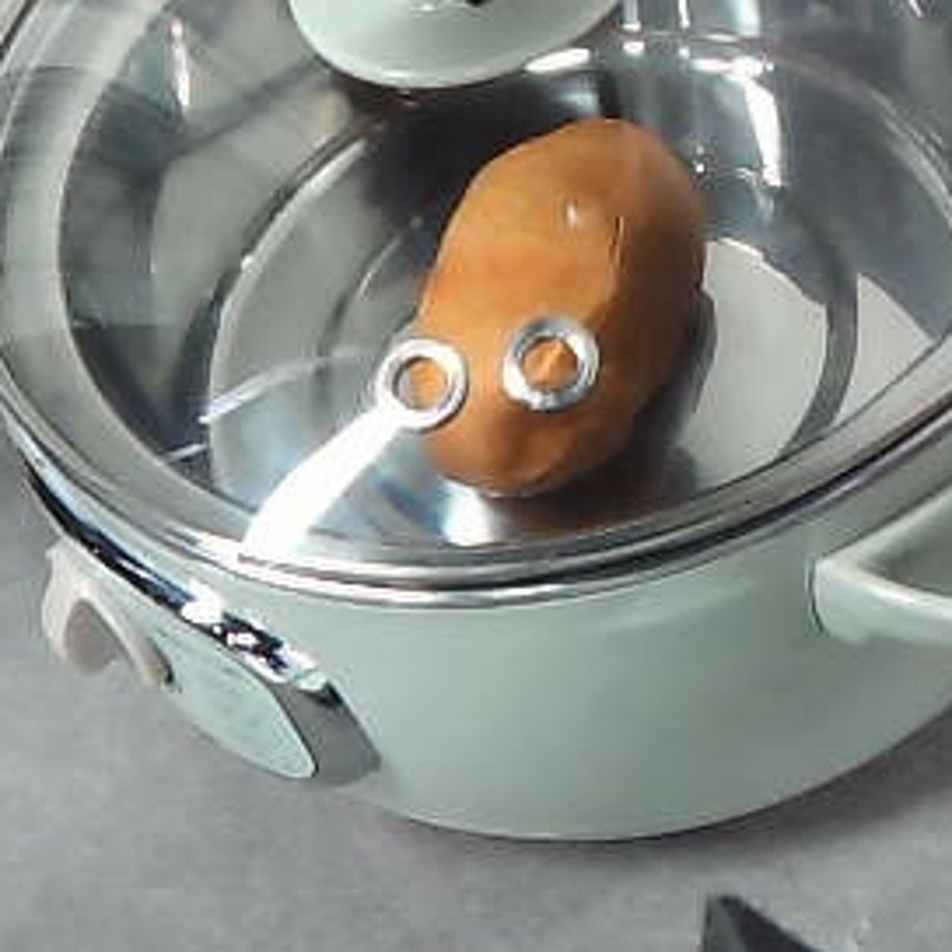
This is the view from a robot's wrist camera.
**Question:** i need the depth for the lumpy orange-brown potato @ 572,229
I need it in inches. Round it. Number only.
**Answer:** 13

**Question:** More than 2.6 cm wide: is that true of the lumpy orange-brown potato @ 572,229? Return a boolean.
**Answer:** True

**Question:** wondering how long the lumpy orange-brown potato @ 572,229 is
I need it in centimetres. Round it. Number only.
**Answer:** 9

